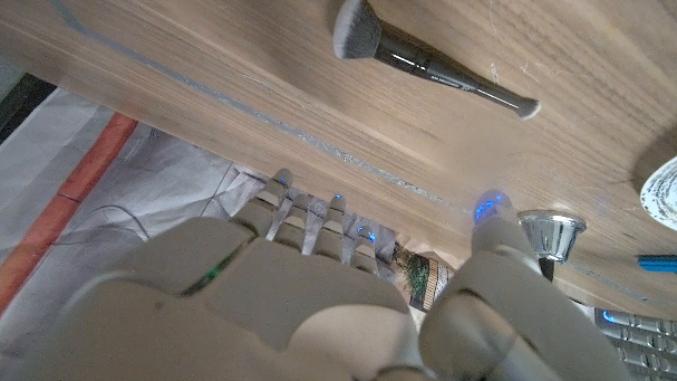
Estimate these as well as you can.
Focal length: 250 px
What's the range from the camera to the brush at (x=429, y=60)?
Approximately 16.7 cm.

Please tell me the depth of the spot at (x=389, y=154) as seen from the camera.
31.1 cm from the camera.

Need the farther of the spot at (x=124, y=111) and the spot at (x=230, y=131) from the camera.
Farther: the spot at (x=124, y=111)

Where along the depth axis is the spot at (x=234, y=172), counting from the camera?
About 56.6 cm from the camera.

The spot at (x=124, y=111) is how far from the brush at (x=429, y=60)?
They're about 57.4 cm apart.

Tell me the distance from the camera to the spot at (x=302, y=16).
It's roughly 17.9 cm from the lens.

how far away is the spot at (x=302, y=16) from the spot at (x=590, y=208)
The distance is about 35.3 cm.

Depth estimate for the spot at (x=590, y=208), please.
It's about 27.2 cm away.

